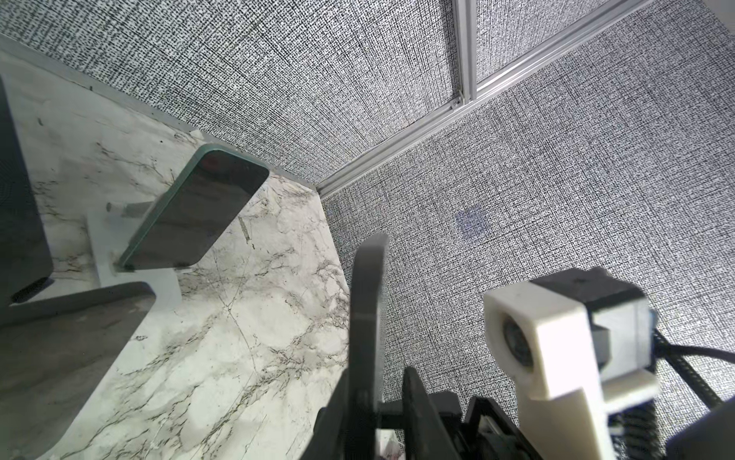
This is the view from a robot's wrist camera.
Is the point at (674, 274) nearer the camera than the point at (533, 43), or is it the reverse?
=> the point at (674, 274)
What's the range from the camera to the point at (466, 298)? I need it in centimeters. Round it.
=> roughly 64 cm
Does the camera see the point at (496, 305) from a shorter distance than the point at (425, 188)? True or false?
=> true
depth from camera for the point at (438, 307)
I need it in centimeters. Round it.
=> roughly 66 cm
Tell me if the point at (193, 330) is nearer to the camera than 50 cm. True or false?
=> true
